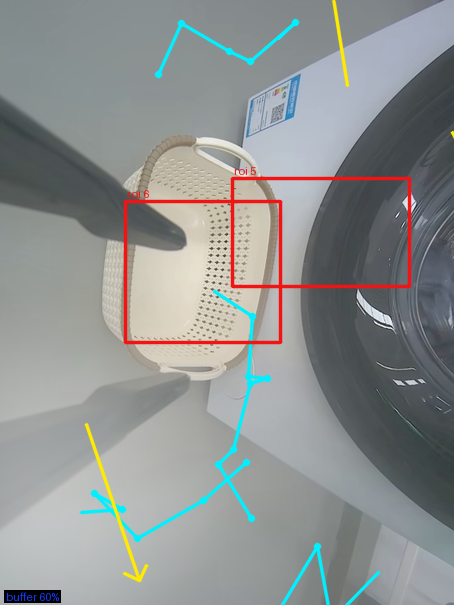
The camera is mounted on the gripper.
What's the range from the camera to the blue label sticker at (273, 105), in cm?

47.8

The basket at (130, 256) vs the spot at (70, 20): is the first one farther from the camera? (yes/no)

no

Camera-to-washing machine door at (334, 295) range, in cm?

34.4

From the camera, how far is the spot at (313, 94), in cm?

41.9

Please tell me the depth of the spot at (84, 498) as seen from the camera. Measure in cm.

45.1

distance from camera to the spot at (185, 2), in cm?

46.0

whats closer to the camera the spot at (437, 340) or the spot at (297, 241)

spot at (437, 340)

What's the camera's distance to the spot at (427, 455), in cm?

25.7

